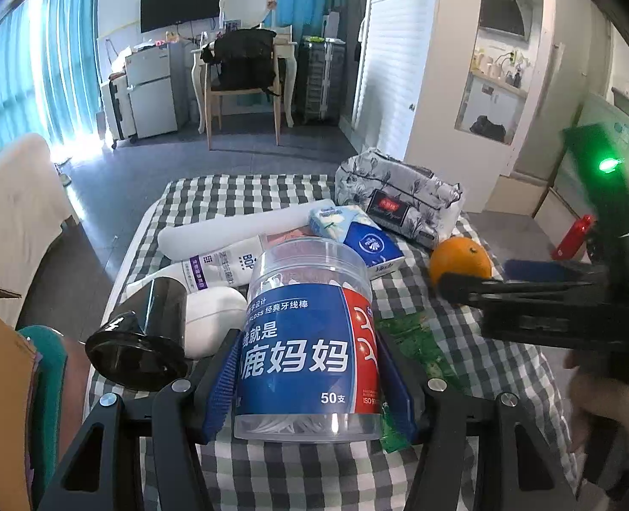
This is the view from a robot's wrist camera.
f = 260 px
Report the depth value at the point at (234, 287). That's 0.182 metres.
Report the depth value at the point at (451, 97). That's 0.781 metres.
Report the depth value at the point at (299, 51). That's 1.496 metres.
Report the depth value at the point at (111, 369). That's 0.108 metres.
